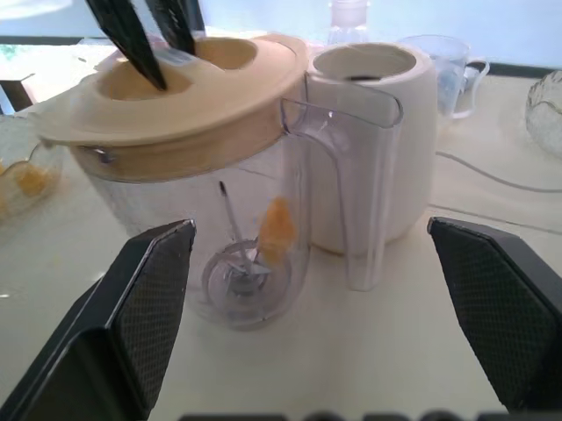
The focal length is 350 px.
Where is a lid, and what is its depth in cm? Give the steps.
Position in the image: (241, 72)
Endpoints: (38, 134), (307, 57)
Apparent size = sqrt((307 - 38)^2 + (134 - 57)^2) = 280 px
Actual size ≈ 12.4 cm
Distance from the camera = focal length * actual size / apparent size = 350 * 12.4 / 280 = 15.5 cm
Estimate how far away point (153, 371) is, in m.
0.067
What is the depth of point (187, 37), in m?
0.180
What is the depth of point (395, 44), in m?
0.273
